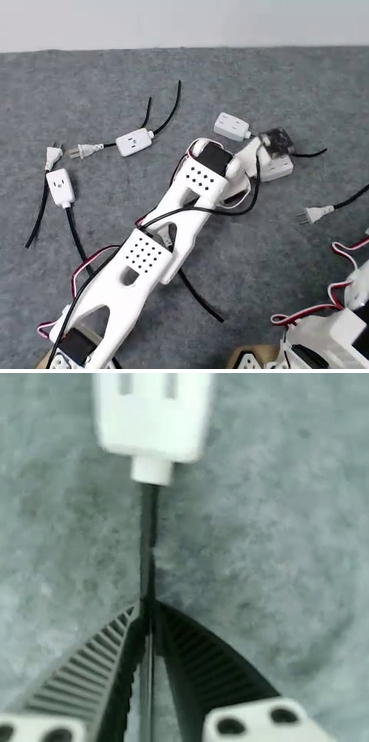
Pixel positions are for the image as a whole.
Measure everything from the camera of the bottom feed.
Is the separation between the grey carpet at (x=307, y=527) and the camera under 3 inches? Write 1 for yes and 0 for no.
0

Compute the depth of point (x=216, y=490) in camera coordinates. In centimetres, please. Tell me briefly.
Relative to the camera, point (x=216, y=490) sits at a depth of 11.1 centimetres.

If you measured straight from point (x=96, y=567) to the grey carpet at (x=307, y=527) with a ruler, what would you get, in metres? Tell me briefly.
The distance separating point (x=96, y=567) and the grey carpet at (x=307, y=527) is roughly 0.071 metres.

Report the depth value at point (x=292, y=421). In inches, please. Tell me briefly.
Point (x=292, y=421) sits 4.2 inches from the camera.

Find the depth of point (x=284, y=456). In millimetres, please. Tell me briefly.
The camera sees point (x=284, y=456) at a depth of 108 millimetres.

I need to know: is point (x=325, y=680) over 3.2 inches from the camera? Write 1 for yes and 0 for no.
1

